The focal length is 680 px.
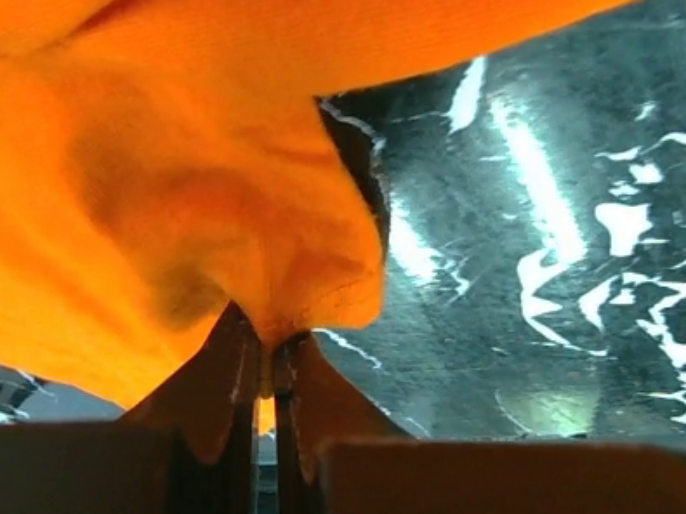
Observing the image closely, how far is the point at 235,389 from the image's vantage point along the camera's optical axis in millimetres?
95

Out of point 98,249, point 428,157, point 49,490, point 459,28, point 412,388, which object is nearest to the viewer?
point 49,490

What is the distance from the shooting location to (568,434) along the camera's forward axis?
185mm

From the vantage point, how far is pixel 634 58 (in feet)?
0.280

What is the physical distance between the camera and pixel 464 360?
15.9 cm

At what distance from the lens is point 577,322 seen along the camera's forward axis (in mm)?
138

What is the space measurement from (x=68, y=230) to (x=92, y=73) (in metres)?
0.048

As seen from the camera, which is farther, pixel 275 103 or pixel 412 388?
pixel 412 388

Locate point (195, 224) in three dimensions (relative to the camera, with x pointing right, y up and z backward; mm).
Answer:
(-26, 6, -115)

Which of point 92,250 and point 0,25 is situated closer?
point 0,25

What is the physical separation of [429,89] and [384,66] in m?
0.018

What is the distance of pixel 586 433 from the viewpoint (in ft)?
0.601

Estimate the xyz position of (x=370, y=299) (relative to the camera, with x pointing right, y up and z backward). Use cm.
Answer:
(0.5, -0.8, -12.3)

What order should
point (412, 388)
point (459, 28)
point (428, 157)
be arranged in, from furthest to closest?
point (412, 388)
point (428, 157)
point (459, 28)

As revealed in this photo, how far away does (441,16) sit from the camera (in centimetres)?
7.2

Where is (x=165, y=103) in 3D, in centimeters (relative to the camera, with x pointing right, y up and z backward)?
(-2.6, 2.2, -9.6)

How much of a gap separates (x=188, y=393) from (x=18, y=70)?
53mm

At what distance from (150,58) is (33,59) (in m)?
0.021

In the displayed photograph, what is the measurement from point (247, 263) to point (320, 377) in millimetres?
27

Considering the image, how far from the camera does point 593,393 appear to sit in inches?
6.42

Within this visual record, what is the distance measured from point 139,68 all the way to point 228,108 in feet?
0.044

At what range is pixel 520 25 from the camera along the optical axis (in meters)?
0.072

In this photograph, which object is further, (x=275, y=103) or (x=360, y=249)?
(x=360, y=249)
